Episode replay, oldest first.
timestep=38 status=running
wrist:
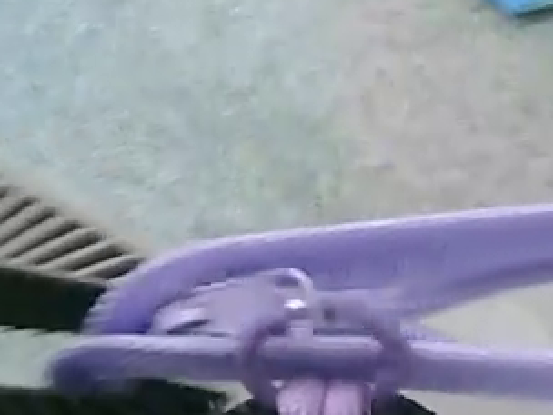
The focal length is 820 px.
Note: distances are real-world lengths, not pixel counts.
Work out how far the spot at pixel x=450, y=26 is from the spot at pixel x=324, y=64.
approximately 8.8 cm
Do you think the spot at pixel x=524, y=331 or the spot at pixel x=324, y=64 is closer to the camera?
the spot at pixel x=524, y=331
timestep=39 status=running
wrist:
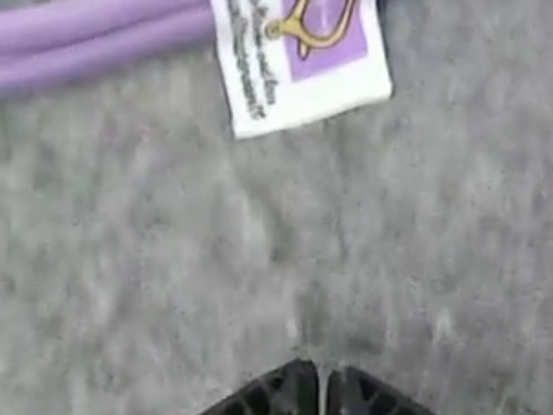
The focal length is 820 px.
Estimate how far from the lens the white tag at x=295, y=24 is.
approximately 14.3 cm
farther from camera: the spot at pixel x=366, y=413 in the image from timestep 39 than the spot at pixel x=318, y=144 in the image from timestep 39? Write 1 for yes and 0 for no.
0
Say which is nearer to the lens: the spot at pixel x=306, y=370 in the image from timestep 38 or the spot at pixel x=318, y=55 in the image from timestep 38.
the spot at pixel x=306, y=370 in the image from timestep 38
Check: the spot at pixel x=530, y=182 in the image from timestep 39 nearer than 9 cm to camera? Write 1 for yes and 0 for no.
0
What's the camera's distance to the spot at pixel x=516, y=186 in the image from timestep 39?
approximately 14.1 cm
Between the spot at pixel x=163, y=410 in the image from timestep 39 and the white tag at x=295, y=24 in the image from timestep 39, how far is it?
approximately 6.8 cm
